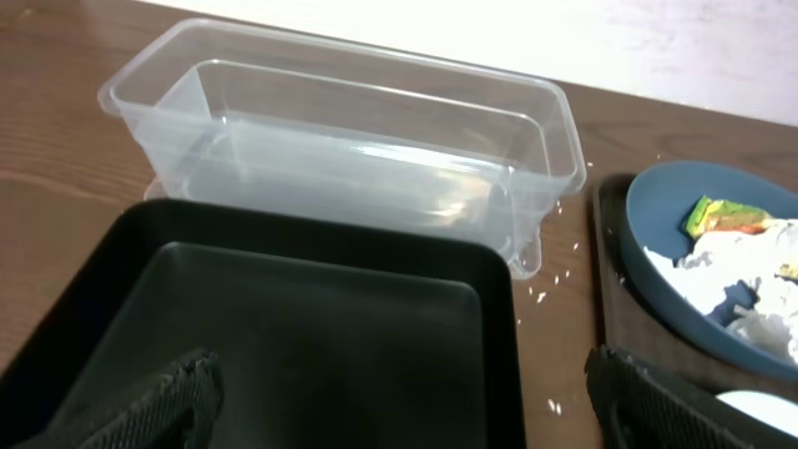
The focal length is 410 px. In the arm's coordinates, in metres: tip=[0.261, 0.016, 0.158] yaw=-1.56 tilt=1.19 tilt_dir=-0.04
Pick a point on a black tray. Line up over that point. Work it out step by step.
Black tray: pixel (353, 318)
Going straight down, the gripper lands: below the image
Error right in the image ≈ -0.011 m
Error up in the image ≈ 0.102 m
Image right, in the arm's axes = (cos(yaw), sin(yaw)) = (cos(-1.56), sin(-1.56)) = (0.011, -1.000)
Image up, in the arm's axes = (-sin(yaw), cos(yaw)) = (1.000, 0.011)
Move = error right × image right + error up × image up = -0.011 × (0.011, -1.000) + 0.102 × (1.000, 0.011) = (0.102, 0.012) m
Target = tip + move = (0.261, 0.016) + (0.102, 0.012) = (0.363, 0.028) m
Length of the move = √(0.102² + 0.012²) = 0.103 m
Lined up already (within 0.02 m)? 0.103 ≥ 0.02, so no
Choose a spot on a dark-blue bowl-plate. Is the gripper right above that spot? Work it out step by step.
Dark-blue bowl-plate: pixel (666, 191)
Going straight down, the gripper lands: below the image
Error right in the image ≈ 0.268 m
Error up in the image ≈ 0.238 m
Image right, in the arm's axes = (cos(yaw), sin(yaw)) = (cos(-1.56), sin(-1.56)) = (0.011, -1.000)
Image up, in the arm's axes = (-sin(yaw), cos(yaw)) = (1.000, 0.011)
Move = error right × image right + error up × image up = 0.268 × (0.011, -1.000) + 0.238 × (1.000, 0.011) = (0.241, -0.265) m
Target = tip + move = (0.261, 0.016) + (0.241, -0.265) = (0.502, -0.249) m
Length of the move = √(0.241² + (-0.265)²) = 0.358 m
Lined up (within 0.02 m)? 0.358 ≥ 0.02, so no
